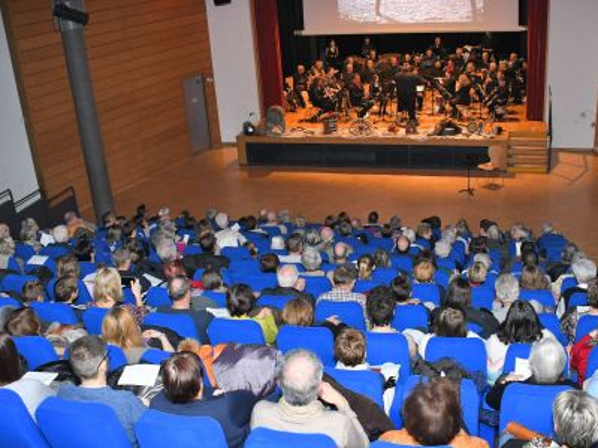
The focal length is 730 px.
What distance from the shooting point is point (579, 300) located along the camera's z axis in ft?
19.8

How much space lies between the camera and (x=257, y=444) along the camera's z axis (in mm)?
3300

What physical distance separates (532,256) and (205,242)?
3505 millimetres

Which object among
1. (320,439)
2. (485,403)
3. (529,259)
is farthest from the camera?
(529,259)

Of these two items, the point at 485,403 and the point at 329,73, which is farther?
the point at 329,73

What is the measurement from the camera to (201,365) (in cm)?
397

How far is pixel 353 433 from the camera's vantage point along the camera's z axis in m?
3.51

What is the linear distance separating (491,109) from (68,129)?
9.36 metres

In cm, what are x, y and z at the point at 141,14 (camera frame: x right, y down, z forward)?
(-325, -433, 1512)

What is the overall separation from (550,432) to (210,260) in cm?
466

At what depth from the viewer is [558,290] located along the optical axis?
6925 millimetres

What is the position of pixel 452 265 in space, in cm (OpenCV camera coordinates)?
(168, 45, 790)

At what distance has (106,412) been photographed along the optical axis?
3.72 m

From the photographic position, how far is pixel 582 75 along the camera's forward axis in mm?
15366

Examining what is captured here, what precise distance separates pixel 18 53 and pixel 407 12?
9.66m

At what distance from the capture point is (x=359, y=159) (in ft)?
51.7

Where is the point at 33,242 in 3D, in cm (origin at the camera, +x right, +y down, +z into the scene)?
(-329, 23, 917)

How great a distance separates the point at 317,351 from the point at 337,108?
1380 centimetres

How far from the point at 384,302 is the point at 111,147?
10709 mm

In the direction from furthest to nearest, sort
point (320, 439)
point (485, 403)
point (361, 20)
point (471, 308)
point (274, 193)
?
point (361, 20)
point (274, 193)
point (471, 308)
point (485, 403)
point (320, 439)

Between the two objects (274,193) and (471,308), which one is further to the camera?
(274,193)

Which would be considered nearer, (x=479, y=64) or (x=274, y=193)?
(x=274, y=193)

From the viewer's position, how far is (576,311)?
546cm
